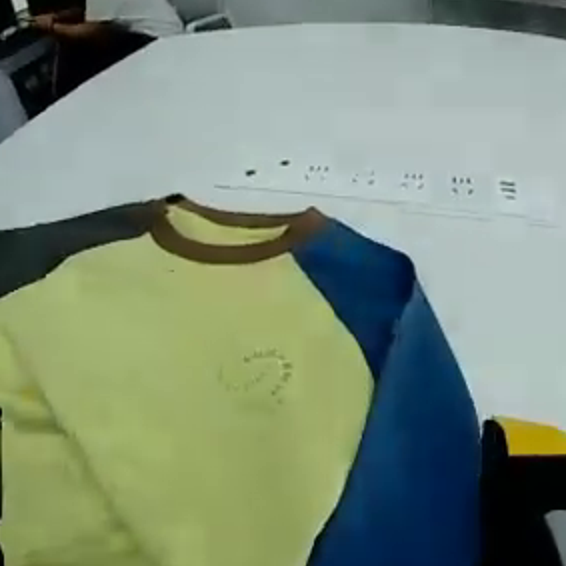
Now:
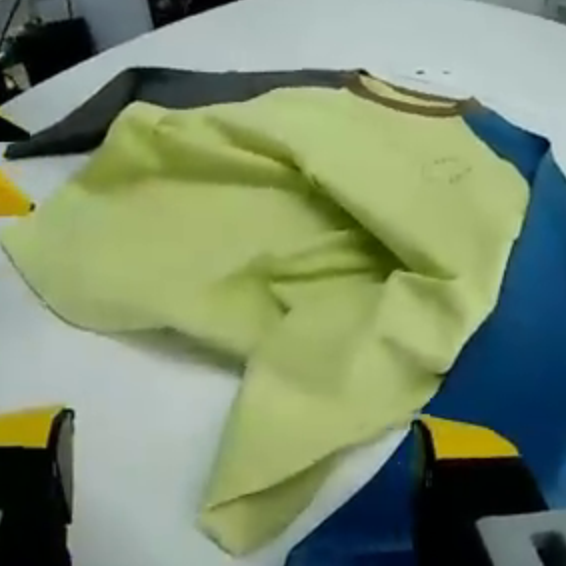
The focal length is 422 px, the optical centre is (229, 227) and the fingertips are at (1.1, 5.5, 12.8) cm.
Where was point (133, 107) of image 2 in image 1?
out of view
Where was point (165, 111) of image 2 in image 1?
out of view
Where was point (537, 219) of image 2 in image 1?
[376, 438]
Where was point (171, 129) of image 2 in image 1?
out of view
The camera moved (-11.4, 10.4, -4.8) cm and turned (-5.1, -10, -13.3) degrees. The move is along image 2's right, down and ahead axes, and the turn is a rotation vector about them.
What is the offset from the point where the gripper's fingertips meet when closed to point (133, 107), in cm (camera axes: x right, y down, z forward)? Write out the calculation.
Same point in image 1: out of view, so can't triangulate
Estimated depth ≈ 28.4 cm
Right of the camera ≈ -6.8 cm
Down from the camera ≈ -8.5 cm
From the fingertips = (right, down, depth) − fingertips = (-6.8, -8.5, 28.4) − (1.1, 5.5, 12.8) = (-7.9, -14.0, 15.6) cm
Between the fingers? no
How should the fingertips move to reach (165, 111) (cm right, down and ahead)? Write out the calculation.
Same point in image 1: out of view, so can't triangulate
Estimated depth ≈ 29.3 cm
Right of the camera ≈ -4.6 cm
Down from the camera ≈ -8.4 cm
From the fingertips = (right, down, depth) − fingertips = (-4.6, -8.4, 29.3) − (1.1, 5.5, 12.8) = (-5.7, -13.9, 16.5) cm
Between the fingers? no
